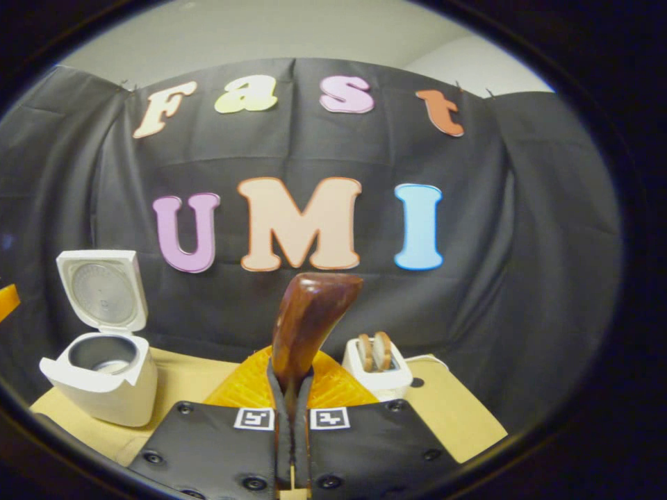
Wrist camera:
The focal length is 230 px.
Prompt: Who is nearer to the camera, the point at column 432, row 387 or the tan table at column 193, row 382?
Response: the tan table at column 193, row 382

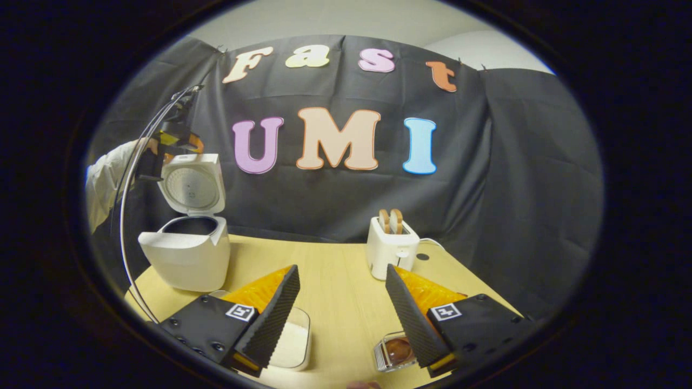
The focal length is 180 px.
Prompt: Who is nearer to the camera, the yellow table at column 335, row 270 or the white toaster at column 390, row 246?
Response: the white toaster

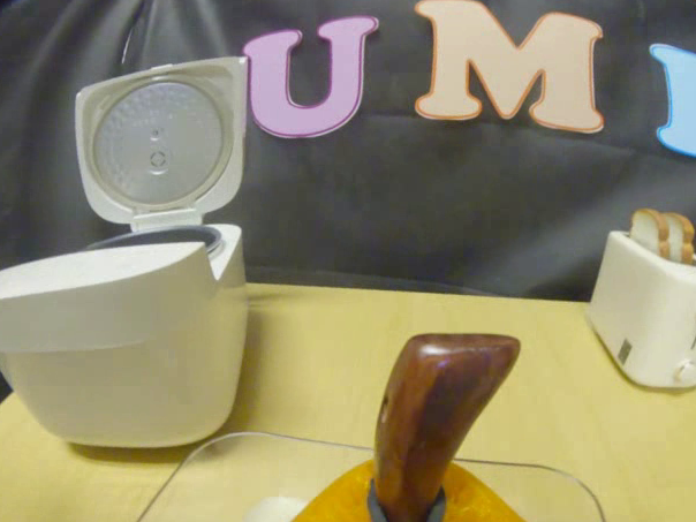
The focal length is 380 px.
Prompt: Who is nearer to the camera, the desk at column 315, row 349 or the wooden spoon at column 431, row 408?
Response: the wooden spoon

